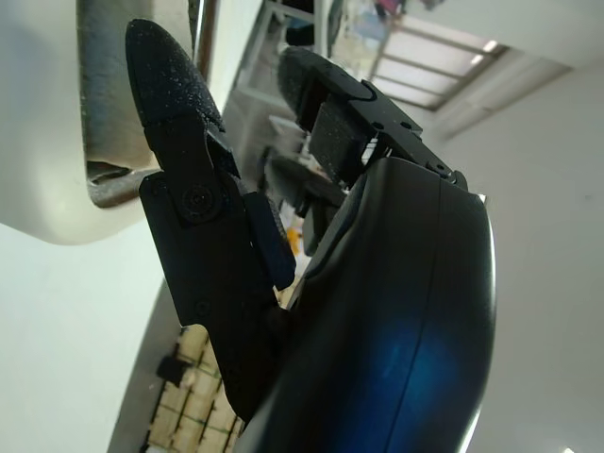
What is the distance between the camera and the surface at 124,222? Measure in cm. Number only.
14.2
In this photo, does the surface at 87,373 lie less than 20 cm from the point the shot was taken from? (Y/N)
N
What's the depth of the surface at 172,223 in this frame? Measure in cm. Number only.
7.2
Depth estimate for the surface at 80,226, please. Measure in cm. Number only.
11.6
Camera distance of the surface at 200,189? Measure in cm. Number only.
7.2
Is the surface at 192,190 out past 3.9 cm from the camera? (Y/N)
Y
